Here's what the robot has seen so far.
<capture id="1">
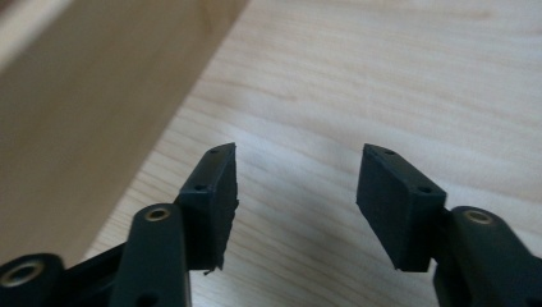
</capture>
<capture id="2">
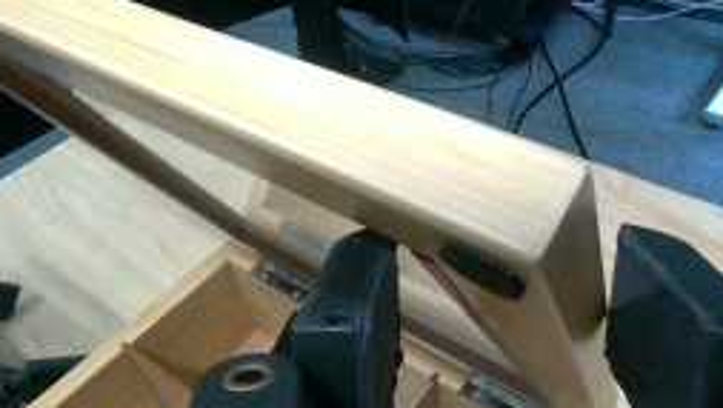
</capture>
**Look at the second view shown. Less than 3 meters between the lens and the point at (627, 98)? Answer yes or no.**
yes

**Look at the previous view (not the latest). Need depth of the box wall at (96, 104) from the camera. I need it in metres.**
0.10 meters

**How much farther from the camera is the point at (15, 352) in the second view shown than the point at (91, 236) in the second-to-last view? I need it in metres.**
0.30 meters

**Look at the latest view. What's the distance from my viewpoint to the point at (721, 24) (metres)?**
1.75 meters

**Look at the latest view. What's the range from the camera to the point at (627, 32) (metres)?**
1.77 meters

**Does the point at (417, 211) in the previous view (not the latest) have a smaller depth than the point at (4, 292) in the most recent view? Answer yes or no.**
yes

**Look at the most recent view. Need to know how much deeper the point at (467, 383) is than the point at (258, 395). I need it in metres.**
0.21 meters

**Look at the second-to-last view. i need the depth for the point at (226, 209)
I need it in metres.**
0.09 meters

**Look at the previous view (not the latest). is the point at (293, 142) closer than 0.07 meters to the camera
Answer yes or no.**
no

